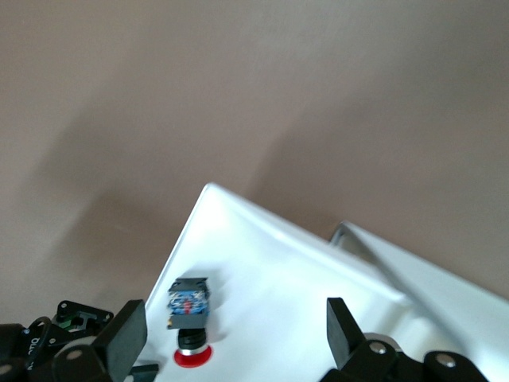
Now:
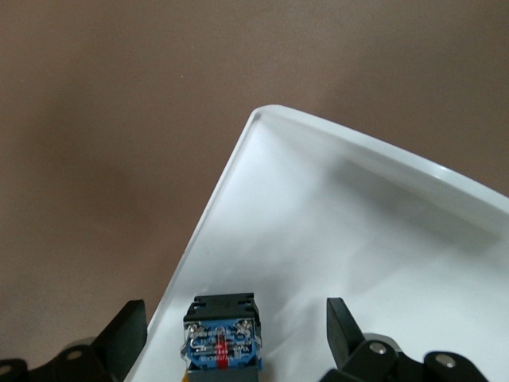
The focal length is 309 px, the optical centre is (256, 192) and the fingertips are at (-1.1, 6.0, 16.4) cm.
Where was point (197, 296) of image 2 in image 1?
[177, 278]
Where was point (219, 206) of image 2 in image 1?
[188, 234]
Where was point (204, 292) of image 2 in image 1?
[180, 276]
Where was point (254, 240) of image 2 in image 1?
[210, 249]
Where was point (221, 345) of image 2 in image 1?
[186, 303]
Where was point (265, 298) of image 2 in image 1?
[213, 280]
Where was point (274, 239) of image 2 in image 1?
[219, 250]
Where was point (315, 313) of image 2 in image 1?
[242, 289]
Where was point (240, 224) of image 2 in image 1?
[202, 241]
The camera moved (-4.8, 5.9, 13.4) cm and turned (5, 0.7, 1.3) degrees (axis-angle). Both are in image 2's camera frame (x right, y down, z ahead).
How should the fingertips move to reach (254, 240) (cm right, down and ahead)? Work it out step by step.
In image 1: (210, 249)
Lens distortion: small
With the camera's turn undone = (210, 249) rotated by (-5, -0.7, -1.3) degrees = (207, 279)
Parallax in x = 207 − 254 = -47 px
Pixels from centre = 207 − 256 = -49 px
Depth = (focal length × move right − pixels from centre × move ahead) / parallax = (309 × (-4.8) − (-49) × 13.4) / (-47) = (-1483.2 − (-656.6)) / (-47) = -826.6 / (-47) = 17.6 cm
Right of the camera = (x − centre x) × depth / focal length = (254 − 256) × 17.6 / 309 = -0.1 cm
Down from the camera = (y − centre y) × depth / focal length = (240 − 192) × 17.6 / 309 = 2.7 cm
Offset = (right, down, depth) − fingertips = (-0.1, 2.7, 17.6) − (-1.1, 6.0, 16.4) = (1.0, -3.3, 1.2) cm
Is that point where the fingertips would close? no
